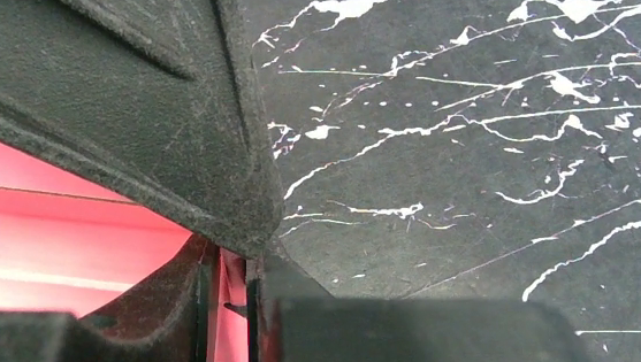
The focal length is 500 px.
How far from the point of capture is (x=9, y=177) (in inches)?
4.07

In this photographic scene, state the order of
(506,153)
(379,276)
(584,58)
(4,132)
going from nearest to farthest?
(4,132), (379,276), (506,153), (584,58)

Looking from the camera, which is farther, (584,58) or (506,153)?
(584,58)

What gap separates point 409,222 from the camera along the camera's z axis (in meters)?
0.188

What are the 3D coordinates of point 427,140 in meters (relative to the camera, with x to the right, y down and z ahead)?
(0.042, -0.016, 0.204)

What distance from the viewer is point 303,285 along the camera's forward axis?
0.091 metres

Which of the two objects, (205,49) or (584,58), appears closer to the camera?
(205,49)

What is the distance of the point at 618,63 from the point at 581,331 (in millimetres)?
124

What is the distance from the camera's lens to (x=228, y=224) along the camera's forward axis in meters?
0.088

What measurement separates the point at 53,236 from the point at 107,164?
108 mm

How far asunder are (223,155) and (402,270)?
11.2 centimetres

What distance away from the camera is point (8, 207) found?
15.9 cm

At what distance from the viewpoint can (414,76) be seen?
0.712ft

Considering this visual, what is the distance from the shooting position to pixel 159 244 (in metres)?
0.169

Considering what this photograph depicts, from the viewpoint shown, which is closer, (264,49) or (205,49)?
(205,49)

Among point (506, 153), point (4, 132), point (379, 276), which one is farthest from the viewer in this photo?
point (506, 153)

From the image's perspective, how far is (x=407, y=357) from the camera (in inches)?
1.28

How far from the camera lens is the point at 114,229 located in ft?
0.553

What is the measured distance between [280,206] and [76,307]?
4.09 inches

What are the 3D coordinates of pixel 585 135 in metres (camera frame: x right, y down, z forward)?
(0.106, -0.019, 0.215)

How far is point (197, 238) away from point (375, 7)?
0.159m

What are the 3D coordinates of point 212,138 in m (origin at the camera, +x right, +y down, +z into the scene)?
(-0.018, -0.007, 0.083)

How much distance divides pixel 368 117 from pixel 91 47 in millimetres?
144
